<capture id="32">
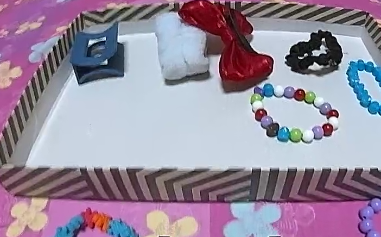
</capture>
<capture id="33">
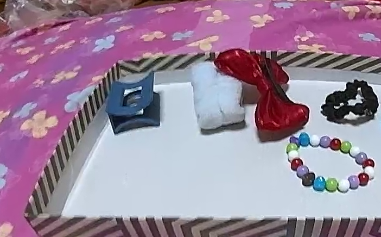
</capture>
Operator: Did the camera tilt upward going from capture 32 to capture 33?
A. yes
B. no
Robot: A
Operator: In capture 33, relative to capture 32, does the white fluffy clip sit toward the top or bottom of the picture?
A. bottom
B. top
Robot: A
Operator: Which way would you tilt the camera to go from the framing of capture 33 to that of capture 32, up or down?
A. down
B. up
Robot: A
